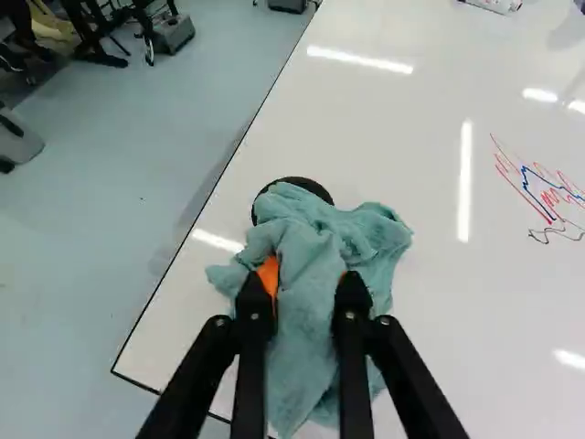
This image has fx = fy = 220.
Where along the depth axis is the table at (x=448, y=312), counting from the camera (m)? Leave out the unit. 0.190
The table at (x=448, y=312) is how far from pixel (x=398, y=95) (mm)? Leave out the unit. 300
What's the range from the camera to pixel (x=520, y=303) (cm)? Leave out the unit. 19.3
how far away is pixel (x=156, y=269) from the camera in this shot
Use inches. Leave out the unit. 39.4
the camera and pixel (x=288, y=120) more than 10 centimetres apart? yes
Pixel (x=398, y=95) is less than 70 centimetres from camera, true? yes
